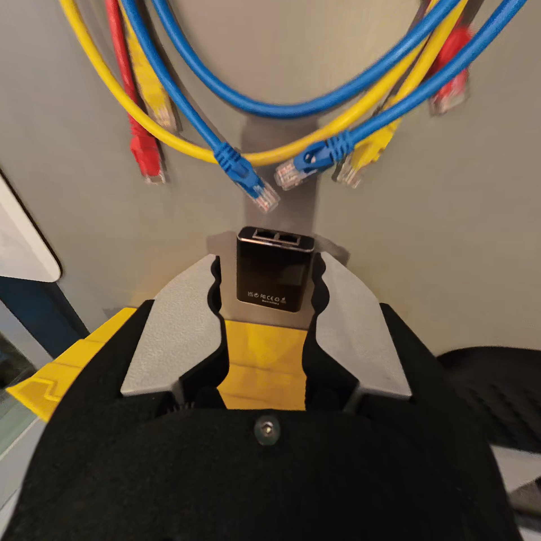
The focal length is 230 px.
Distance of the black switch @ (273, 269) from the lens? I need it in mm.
It's roughly 159 millimetres from the lens.
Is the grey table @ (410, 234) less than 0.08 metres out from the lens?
No
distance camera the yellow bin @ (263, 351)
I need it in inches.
Its depth is about 8 inches.
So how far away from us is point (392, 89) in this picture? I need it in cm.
11 centimetres or so.
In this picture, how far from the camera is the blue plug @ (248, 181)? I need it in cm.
That's 11 centimetres.
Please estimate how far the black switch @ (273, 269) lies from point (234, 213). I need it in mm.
It comes to 50 millimetres.
